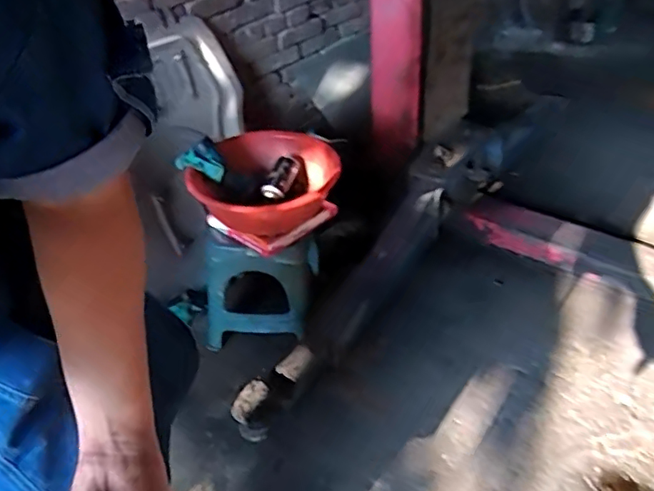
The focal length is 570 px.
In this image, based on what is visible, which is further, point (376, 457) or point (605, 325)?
point (605, 325)

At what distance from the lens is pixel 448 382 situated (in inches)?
56.79

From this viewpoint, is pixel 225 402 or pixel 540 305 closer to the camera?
pixel 225 402

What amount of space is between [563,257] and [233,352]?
1031 mm

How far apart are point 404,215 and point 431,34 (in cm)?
54.5

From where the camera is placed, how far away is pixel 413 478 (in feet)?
4.10

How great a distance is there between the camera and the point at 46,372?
1.549 ft

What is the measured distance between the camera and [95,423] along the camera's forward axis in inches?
17.34

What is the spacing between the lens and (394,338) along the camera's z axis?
1537 mm

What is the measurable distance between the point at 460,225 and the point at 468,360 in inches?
23.86

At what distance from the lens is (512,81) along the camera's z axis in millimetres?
2730

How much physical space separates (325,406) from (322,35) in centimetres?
144.6

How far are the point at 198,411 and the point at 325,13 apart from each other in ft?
4.93

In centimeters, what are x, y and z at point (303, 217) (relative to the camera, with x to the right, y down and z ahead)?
(-5.7, -6.7, 136.3)

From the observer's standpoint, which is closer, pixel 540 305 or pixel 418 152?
pixel 540 305

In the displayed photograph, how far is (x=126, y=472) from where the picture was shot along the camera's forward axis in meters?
0.43

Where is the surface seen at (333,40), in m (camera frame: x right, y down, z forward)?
(0.023, -0.787, 2.185)

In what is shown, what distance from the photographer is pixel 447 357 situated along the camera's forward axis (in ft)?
4.92

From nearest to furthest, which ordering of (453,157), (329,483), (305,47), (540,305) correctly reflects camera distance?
(329,483) < (540,305) < (453,157) < (305,47)

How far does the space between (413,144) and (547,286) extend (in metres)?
0.61

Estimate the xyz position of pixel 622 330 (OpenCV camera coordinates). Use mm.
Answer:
(803, 232, 1549)

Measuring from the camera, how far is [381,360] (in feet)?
4.88

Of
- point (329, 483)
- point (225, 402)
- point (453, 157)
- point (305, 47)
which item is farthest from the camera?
point (305, 47)
